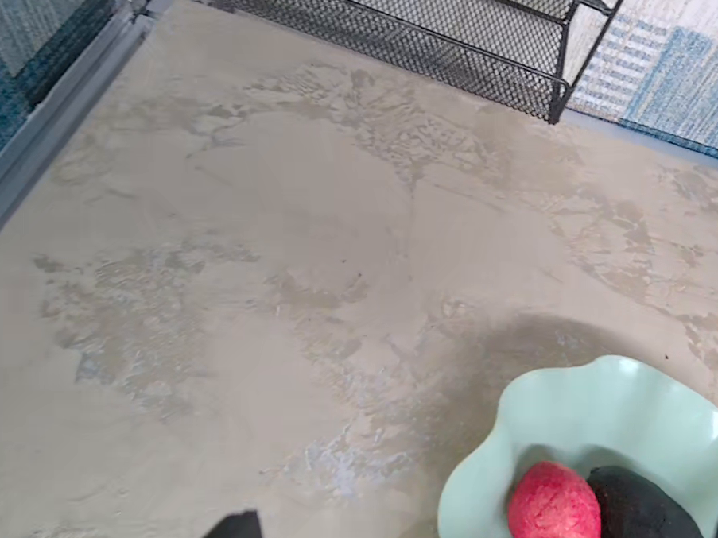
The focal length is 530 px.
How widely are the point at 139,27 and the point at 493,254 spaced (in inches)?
14.34

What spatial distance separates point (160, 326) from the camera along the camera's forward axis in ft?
1.284

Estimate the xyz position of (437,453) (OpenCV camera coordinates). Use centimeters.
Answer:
(5.4, 11.4, 35.7)

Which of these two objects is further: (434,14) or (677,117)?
(677,117)

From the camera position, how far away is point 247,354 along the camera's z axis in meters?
0.385

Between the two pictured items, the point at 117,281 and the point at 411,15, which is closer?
the point at 117,281

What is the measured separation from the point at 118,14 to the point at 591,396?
54.2cm

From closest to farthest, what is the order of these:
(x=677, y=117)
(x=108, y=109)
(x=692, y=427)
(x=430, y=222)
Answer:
(x=692, y=427), (x=430, y=222), (x=108, y=109), (x=677, y=117)

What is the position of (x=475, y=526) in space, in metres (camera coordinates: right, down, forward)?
(0.068, 0.137, 0.305)

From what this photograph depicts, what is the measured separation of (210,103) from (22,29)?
14.9 cm

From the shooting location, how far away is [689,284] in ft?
1.404

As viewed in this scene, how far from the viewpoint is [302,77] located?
50.9 centimetres

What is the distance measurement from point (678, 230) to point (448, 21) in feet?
0.932

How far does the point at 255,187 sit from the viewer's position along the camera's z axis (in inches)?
17.62

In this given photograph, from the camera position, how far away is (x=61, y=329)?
1.274 feet

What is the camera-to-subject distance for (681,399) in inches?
12.48

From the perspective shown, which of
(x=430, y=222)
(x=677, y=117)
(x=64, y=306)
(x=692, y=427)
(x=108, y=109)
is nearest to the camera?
(x=692, y=427)

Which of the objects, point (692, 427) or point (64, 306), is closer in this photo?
point (692, 427)

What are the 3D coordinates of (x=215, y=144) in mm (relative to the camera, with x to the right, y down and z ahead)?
(-108, -95, 466)

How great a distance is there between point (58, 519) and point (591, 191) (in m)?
0.442

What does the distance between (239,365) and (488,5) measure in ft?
1.137

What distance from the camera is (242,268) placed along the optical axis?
1.358 feet

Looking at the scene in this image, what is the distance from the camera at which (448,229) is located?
1.445 feet
